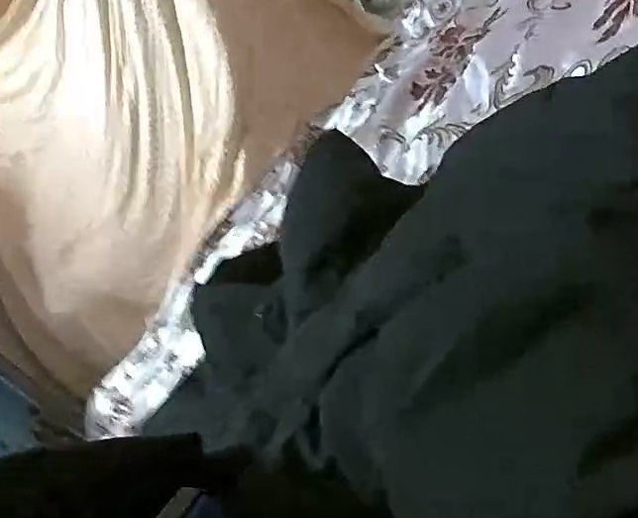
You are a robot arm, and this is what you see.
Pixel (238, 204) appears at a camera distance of 1.1 m.
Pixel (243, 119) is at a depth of 1.2 m.
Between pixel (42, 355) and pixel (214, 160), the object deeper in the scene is pixel (42, 355).
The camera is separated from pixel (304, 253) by 0.4 m.
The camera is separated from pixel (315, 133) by 1.2 m.
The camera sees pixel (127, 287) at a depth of 1.3 m.
